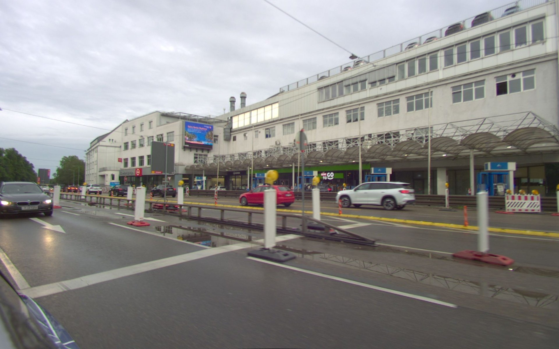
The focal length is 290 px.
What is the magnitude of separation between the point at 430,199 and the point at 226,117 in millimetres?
51923

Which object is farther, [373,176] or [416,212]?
[373,176]

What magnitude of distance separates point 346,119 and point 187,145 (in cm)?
3028

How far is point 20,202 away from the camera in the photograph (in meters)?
12.2

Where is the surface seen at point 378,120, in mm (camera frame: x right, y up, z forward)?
(12717, 6350, 35905)

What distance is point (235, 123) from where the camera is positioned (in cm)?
6029

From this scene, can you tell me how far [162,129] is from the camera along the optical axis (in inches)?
2323

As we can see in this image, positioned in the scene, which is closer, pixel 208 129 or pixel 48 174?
pixel 48 174

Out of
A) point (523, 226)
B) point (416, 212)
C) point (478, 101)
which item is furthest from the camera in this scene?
point (478, 101)

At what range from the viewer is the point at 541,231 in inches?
352

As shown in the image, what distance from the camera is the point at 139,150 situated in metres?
65.9

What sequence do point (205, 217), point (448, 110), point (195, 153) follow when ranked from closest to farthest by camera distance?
point (205, 217) < point (448, 110) < point (195, 153)

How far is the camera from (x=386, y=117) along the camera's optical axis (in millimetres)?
35184

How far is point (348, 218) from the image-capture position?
12.9 meters

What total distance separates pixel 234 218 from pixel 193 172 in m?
45.6

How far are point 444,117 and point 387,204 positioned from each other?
19027mm

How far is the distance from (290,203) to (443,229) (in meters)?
8.79

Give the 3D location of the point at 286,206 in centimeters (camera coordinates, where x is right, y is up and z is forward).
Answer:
(69, -192, 1733)

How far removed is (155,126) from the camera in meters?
61.1

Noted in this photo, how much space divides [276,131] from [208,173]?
1721 cm

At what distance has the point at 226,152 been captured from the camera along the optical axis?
201 ft

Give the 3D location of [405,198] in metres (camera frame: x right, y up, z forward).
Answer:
(7.25, -1.33, 16.16)

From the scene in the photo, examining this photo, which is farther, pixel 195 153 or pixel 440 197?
pixel 195 153
